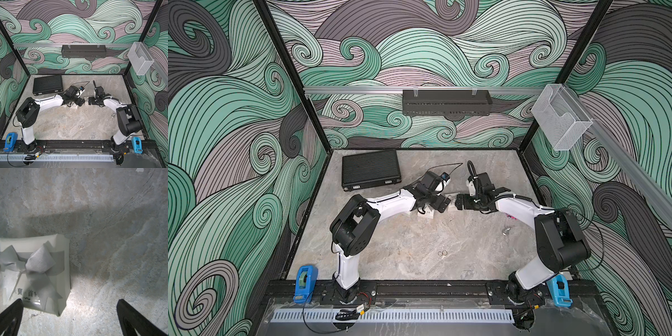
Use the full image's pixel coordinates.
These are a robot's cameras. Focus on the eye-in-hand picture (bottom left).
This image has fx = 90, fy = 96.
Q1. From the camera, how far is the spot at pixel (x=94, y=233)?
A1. 14.0 centimeters from the camera.

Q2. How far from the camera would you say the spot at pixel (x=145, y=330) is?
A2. 7.0 centimeters.

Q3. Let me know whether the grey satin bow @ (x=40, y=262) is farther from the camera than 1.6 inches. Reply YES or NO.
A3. YES

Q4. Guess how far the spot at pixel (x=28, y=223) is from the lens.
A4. About 14.4 centimeters from the camera.

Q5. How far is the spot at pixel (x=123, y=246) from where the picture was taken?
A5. Around 13.9 centimeters.

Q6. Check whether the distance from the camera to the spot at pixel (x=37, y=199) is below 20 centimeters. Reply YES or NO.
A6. YES

